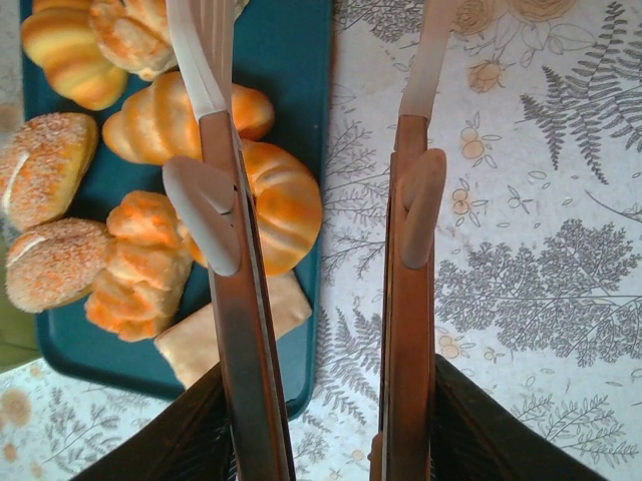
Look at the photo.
farther item, point (423, 144) vs point (350, 156)	point (350, 156)
Euclidean point (350, 156)–point (423, 144)	0.18 metres
farther from camera (point (425, 412) vs point (505, 126))	point (505, 126)
